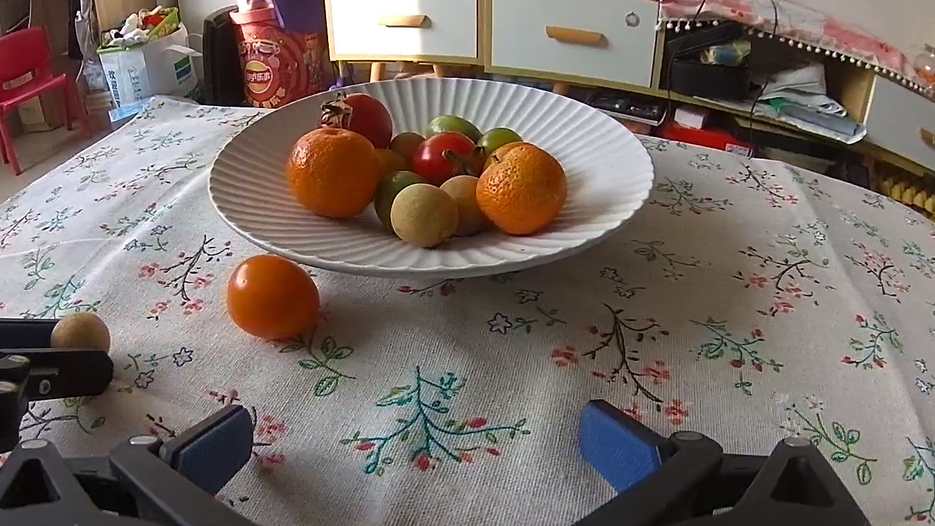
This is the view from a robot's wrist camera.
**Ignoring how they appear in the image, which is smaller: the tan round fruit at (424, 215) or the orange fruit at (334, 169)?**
The tan round fruit.

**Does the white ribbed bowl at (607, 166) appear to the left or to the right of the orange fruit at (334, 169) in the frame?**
Right.

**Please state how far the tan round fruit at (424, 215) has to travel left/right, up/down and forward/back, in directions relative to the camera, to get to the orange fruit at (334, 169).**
Left: 3.7 centimetres, up: 2.2 centimetres, forward: 1.3 centimetres.

